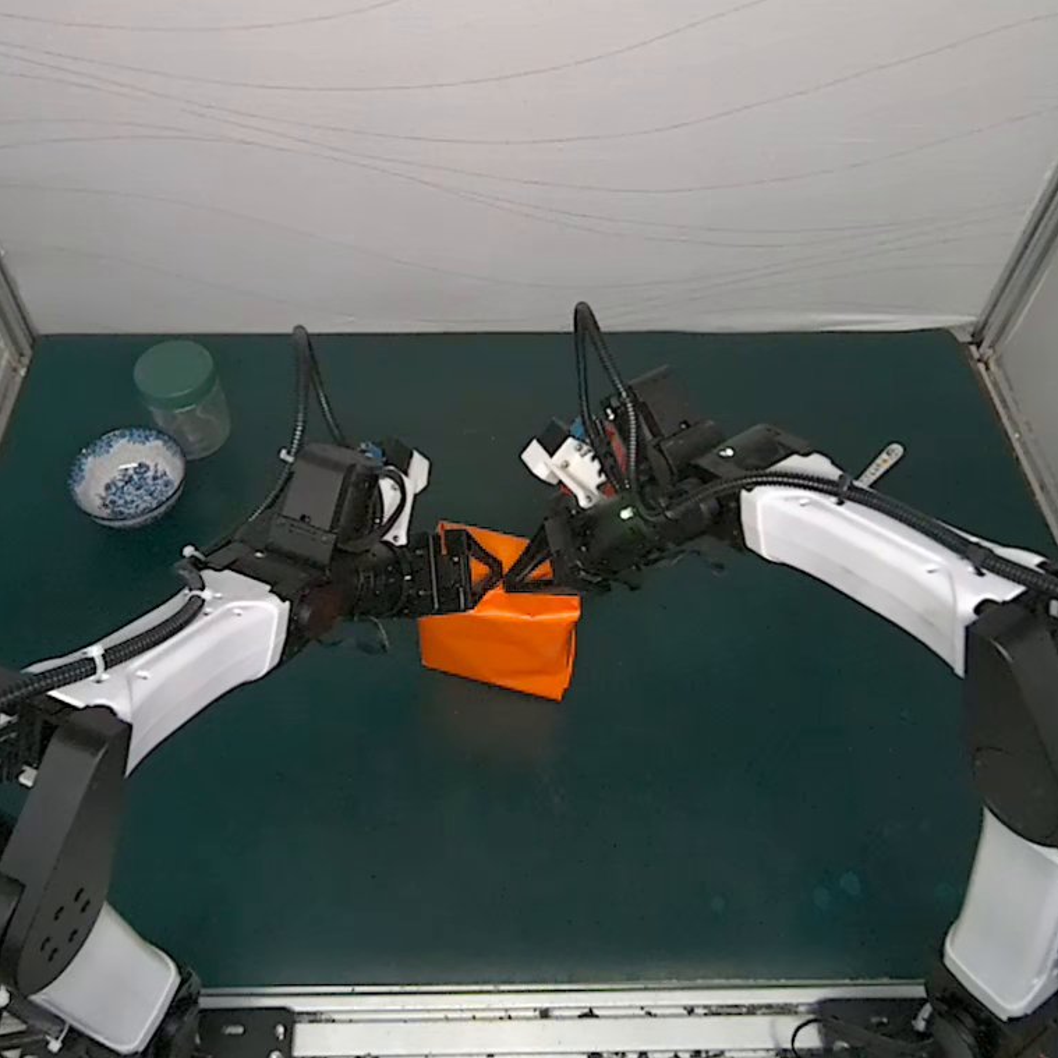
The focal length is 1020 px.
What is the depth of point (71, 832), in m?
0.448
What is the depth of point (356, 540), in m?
0.748
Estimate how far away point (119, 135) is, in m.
1.052
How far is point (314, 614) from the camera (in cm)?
68.0
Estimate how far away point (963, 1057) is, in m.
0.668
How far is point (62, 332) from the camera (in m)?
1.236
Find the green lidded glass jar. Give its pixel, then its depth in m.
(179, 382), 1.056 m
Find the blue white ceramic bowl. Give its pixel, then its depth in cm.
(127, 477), 109.4 cm
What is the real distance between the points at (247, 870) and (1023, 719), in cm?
61.5
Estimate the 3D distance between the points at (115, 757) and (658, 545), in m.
0.439
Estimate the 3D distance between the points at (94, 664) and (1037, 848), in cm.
48.6
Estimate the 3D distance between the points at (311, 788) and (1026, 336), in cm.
99.2
